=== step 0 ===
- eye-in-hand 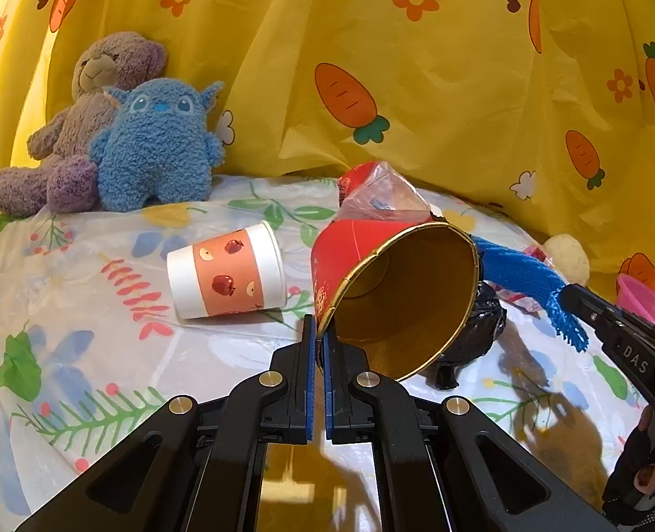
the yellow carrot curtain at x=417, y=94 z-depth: 39.4 centimetres
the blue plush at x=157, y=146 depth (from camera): 29.7 centimetres
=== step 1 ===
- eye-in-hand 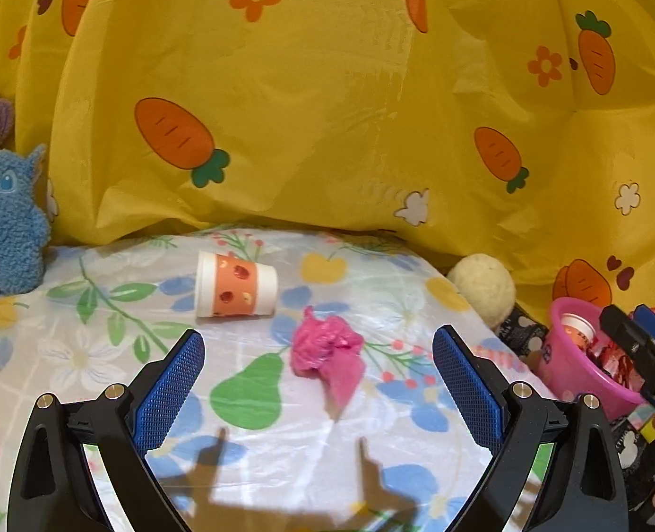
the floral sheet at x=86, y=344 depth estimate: 20.1 centimetres
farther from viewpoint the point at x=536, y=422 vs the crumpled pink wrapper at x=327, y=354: The crumpled pink wrapper at x=327, y=354
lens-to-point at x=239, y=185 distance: 38.5 centimetres
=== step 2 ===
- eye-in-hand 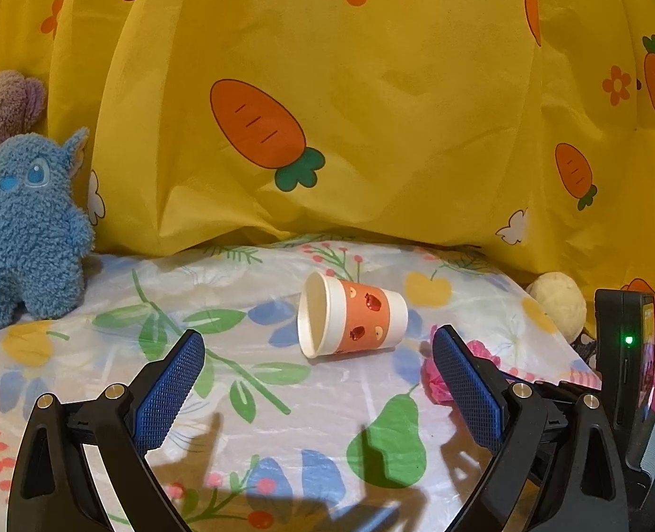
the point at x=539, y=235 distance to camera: 41.7 centimetres
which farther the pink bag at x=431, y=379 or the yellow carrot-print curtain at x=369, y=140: The yellow carrot-print curtain
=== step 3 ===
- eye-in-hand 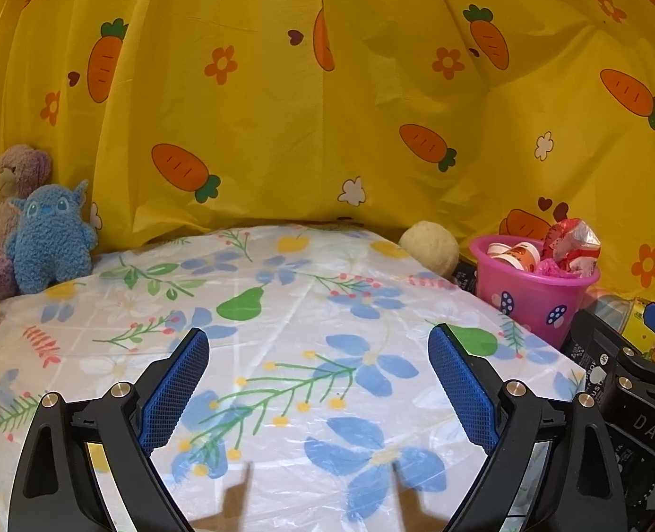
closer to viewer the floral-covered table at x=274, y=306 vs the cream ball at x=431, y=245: The floral-covered table
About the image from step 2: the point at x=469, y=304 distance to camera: 32.3 centimetres
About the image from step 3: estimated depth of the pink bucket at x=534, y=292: 30.9 centimetres
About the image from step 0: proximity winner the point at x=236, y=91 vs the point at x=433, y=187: The point at x=236, y=91
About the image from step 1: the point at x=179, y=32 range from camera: 24.8 centimetres
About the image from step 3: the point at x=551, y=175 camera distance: 46.6 centimetres
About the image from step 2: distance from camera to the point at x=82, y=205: 23.7 centimetres
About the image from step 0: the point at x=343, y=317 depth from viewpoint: 17.0 centimetres
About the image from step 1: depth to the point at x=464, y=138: 43.7 centimetres
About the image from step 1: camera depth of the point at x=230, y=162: 37.2 centimetres
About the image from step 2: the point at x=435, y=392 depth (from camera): 21.3 centimetres
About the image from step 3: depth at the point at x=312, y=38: 38.5 centimetres
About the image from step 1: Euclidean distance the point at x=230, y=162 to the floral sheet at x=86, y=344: 30.0 centimetres
